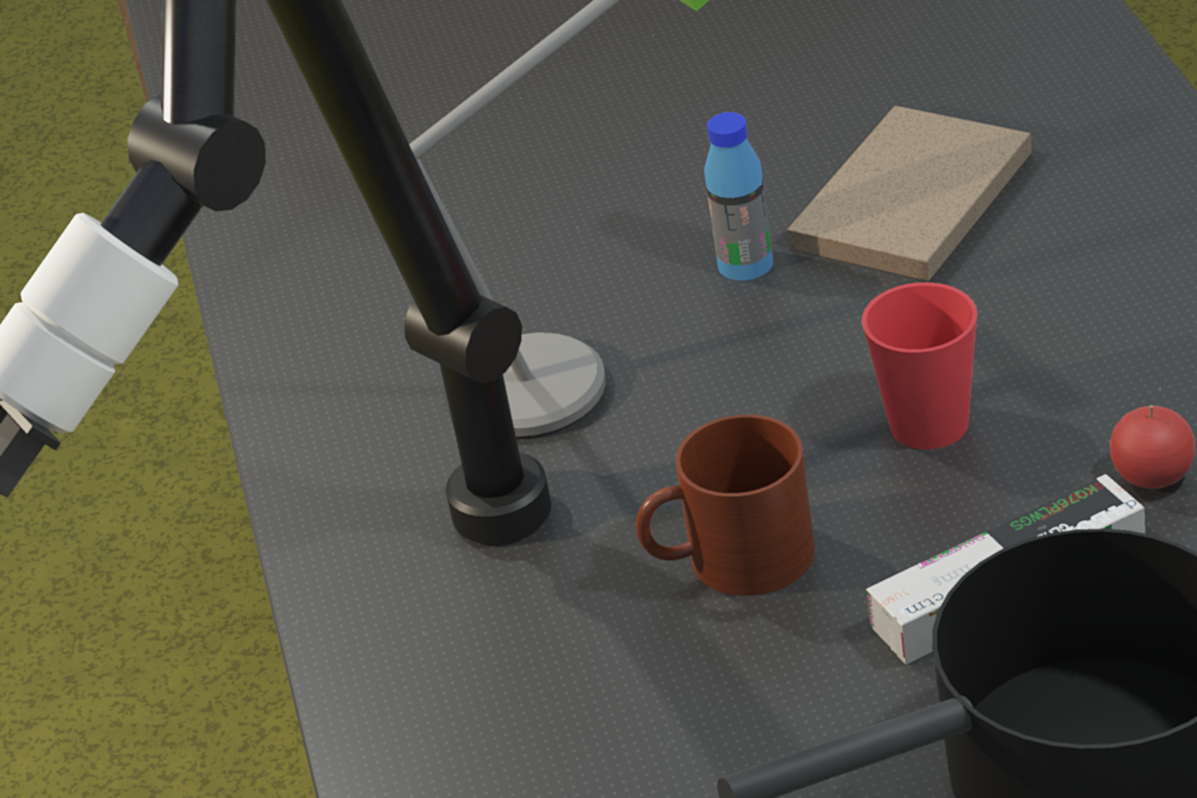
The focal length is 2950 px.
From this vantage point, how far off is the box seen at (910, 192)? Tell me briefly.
About 2.4m from the camera.

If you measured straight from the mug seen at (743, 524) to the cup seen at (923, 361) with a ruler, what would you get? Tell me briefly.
Straight line: 0.2m.

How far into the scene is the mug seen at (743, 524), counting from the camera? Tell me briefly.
Maybe 2.1m.

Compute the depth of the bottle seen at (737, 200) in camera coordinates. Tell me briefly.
About 2.3m.

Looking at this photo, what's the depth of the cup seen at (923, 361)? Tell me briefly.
Close to 2.1m.

